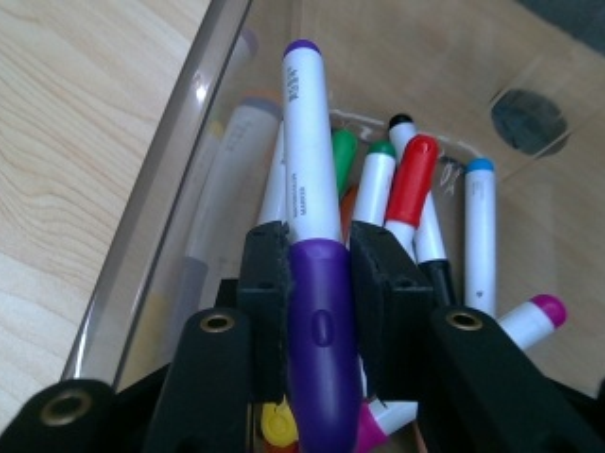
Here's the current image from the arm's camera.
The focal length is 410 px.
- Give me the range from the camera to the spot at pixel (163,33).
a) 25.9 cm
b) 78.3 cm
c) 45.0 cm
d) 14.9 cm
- a)
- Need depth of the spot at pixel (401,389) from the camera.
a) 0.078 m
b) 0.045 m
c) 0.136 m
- a)
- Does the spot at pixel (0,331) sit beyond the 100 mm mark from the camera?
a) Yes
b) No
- a)
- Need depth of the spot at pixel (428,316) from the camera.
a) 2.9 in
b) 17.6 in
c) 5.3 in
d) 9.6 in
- a)
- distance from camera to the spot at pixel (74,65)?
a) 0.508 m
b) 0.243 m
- b)
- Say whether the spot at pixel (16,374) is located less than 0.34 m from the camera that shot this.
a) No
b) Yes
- b)
